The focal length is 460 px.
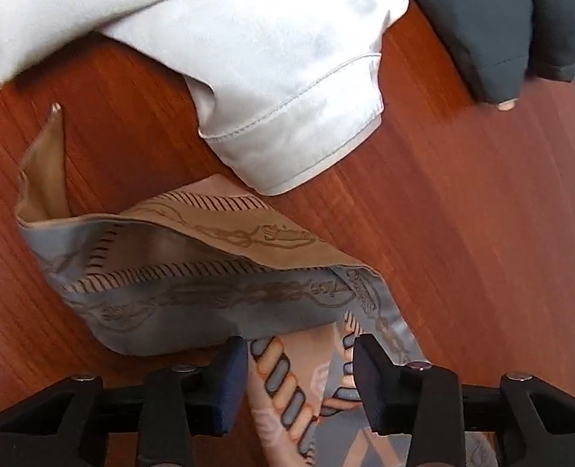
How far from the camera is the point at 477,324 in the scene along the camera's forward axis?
0.948 feet

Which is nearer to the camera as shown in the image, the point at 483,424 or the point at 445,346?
the point at 483,424

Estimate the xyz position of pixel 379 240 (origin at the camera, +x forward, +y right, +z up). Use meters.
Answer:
(0.242, 0.049, -0.004)

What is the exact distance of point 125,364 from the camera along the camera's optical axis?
0.537ft

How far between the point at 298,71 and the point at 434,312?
166 millimetres

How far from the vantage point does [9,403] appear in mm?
137

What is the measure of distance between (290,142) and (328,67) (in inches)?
1.61

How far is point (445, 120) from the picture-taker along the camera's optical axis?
0.288 meters

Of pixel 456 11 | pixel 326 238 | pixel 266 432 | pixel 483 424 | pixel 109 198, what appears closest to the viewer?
pixel 483 424

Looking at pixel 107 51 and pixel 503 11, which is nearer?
pixel 107 51

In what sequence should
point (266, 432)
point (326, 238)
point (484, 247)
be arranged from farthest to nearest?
1. point (484, 247)
2. point (326, 238)
3. point (266, 432)

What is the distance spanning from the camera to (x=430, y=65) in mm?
286

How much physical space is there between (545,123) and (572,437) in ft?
1.320

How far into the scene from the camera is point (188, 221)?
0.156 metres

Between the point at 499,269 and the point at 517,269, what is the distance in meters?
0.028

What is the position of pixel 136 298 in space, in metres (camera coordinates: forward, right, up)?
(0.148, -0.051, -0.022)

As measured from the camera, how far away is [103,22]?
0.467 ft

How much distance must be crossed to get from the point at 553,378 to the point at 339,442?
261mm

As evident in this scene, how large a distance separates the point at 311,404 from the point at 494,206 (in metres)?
0.204

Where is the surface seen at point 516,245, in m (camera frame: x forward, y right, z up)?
(0.326, 0.177, -0.009)

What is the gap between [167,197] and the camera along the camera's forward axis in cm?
16.6

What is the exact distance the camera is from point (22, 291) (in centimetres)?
14.5

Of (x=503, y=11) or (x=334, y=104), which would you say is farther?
(x=503, y=11)
